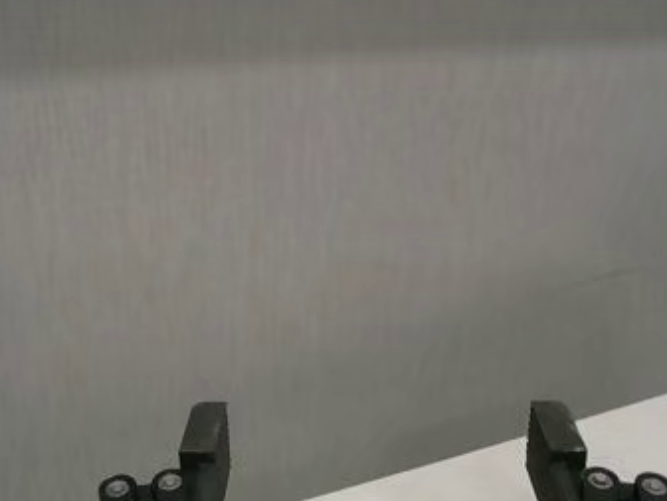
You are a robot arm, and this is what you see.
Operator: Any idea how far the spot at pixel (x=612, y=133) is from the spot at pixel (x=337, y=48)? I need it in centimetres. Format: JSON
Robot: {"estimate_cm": 30.3}
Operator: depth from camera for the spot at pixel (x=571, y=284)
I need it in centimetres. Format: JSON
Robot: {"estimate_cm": 75.2}
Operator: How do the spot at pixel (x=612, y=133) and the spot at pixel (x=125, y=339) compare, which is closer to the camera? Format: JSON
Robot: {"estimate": "spot at pixel (x=125, y=339)"}
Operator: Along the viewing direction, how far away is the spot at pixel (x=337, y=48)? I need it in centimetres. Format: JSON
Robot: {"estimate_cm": 53.4}
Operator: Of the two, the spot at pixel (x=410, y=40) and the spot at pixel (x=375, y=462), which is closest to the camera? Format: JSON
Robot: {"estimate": "spot at pixel (x=410, y=40)"}
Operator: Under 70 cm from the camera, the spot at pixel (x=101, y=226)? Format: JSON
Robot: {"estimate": true}
